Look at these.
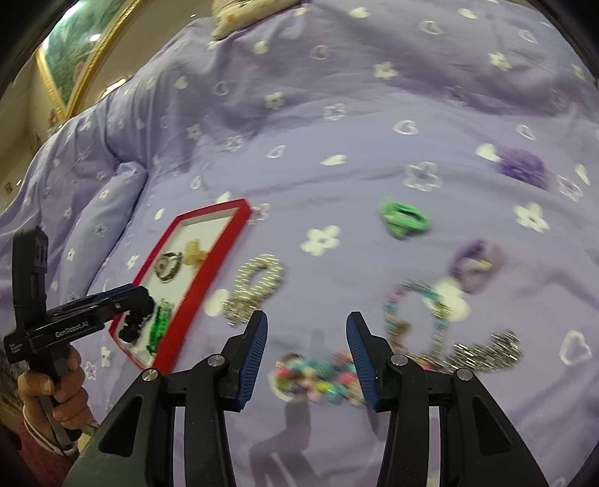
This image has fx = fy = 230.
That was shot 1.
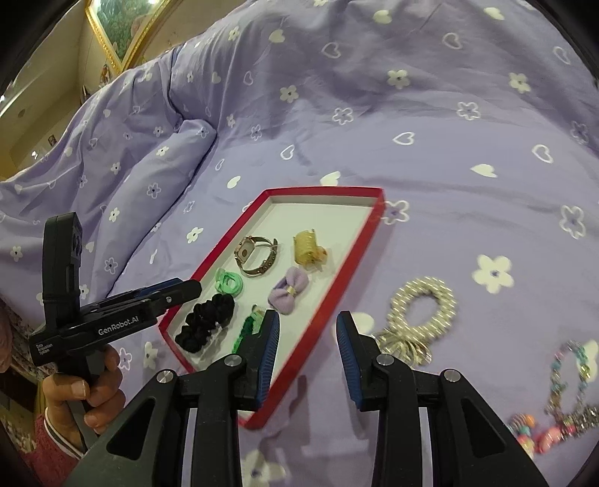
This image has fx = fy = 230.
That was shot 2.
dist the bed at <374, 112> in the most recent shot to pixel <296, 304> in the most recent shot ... 38cm.
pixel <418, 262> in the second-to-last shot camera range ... 19cm.
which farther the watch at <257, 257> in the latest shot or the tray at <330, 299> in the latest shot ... The watch.
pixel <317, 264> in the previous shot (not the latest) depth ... 24cm.
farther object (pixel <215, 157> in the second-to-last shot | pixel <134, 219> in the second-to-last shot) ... Pixel <134, 219> in the second-to-last shot.
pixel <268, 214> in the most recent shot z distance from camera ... 38cm.
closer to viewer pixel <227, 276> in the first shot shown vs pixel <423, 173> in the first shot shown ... Pixel <423, 173> in the first shot shown.
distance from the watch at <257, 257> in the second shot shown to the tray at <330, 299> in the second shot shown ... 15cm.
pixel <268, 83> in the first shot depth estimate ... 41cm.
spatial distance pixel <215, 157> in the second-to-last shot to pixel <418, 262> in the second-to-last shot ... 51cm.
